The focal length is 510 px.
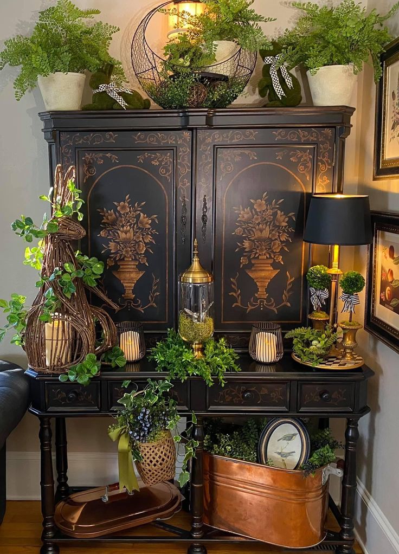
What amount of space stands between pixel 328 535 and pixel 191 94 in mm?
2051

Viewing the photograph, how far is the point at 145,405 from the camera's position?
2104mm

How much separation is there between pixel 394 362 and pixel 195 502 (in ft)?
3.43

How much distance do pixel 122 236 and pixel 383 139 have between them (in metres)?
1.22

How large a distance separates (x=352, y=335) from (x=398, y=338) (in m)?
0.24

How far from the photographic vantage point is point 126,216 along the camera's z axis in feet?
7.76

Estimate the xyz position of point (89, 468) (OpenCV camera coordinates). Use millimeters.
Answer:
(-606, 1050, 2828)

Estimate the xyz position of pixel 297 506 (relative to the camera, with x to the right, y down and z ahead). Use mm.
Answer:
(422, 985, 2209)

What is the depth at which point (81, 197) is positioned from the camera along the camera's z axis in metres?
2.36

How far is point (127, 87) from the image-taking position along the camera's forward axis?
2.52 metres

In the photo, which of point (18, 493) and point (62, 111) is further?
point (18, 493)

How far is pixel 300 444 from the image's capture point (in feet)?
7.40

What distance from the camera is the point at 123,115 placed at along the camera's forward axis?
2258 mm

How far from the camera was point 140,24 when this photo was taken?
237cm

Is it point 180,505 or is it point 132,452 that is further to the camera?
point 180,505

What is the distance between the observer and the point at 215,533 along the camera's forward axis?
233 centimetres

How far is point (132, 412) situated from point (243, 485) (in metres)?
0.60

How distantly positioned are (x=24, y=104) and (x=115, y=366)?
4.52 feet

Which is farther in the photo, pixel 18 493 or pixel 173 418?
pixel 18 493

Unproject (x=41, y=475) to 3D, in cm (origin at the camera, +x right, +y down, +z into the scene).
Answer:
(-69, 87, 226)

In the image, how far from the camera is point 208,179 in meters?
2.33
